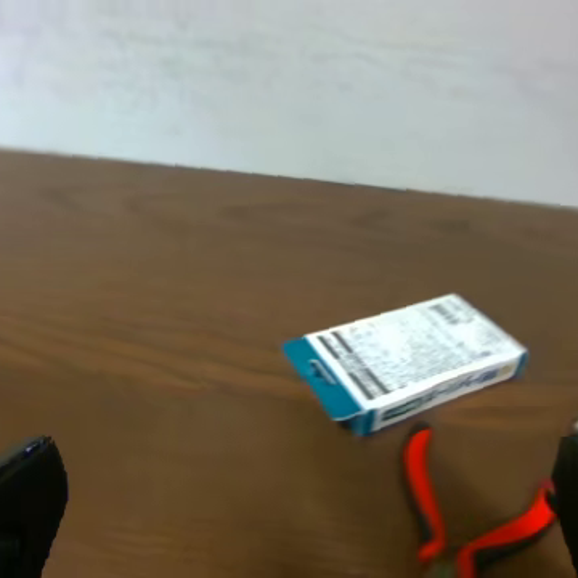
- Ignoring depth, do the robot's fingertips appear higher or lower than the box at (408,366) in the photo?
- Lower.
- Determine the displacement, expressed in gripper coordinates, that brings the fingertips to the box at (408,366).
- 2.7 inches to the right, 4.4 inches down and 8.1 inches forward.
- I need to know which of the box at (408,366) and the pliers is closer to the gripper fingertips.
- The pliers.
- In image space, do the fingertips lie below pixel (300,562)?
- No.
